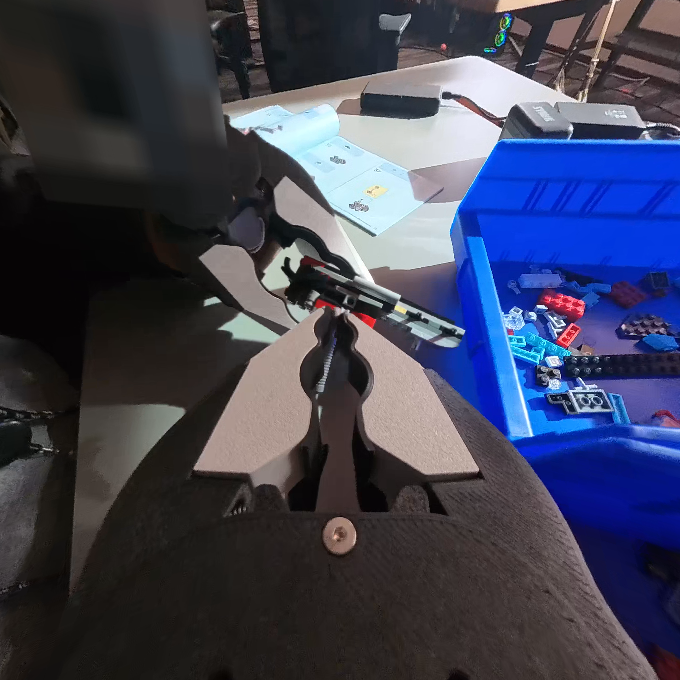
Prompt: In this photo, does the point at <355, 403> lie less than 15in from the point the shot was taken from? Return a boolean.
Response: true

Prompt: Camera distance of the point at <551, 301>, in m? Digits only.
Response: 0.241

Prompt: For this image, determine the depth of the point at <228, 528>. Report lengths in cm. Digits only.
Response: 5.1

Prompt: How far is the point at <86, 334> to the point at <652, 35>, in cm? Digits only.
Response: 384.2

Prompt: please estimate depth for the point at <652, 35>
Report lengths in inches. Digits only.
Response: 82.5

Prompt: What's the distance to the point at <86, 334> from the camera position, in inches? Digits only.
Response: 9.9

